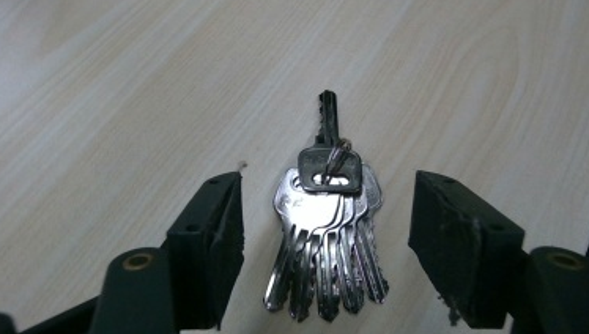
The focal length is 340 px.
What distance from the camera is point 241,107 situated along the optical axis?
15.1 centimetres

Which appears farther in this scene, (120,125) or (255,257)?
(120,125)

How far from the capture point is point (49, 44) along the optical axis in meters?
0.165

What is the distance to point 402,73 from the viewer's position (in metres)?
0.157

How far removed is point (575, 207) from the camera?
5.24 inches

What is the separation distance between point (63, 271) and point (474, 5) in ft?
0.717

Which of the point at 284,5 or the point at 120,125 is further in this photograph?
the point at 284,5

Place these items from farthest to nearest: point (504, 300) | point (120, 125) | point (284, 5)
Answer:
point (284, 5), point (120, 125), point (504, 300)

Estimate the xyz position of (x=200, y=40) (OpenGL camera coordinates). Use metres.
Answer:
(-0.045, 0.061, -0.165)

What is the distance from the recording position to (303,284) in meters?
0.122

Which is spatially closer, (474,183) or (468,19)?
(474,183)

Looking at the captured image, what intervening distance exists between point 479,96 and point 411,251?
0.257ft

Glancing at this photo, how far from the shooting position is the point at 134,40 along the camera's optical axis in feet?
0.542

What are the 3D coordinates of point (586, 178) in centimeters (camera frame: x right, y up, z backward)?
(12.0, -0.5, -13.7)

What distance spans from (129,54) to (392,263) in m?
0.149

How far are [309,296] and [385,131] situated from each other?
0.244ft

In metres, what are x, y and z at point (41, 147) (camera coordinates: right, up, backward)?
(-0.106, 0.008, -0.145)

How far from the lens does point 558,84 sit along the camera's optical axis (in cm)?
15.4

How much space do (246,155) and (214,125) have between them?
2.0 centimetres

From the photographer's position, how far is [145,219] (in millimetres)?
133

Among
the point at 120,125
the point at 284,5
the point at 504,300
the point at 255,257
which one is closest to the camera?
the point at 504,300

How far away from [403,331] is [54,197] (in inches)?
5.61

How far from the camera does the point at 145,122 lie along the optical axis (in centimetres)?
14.9
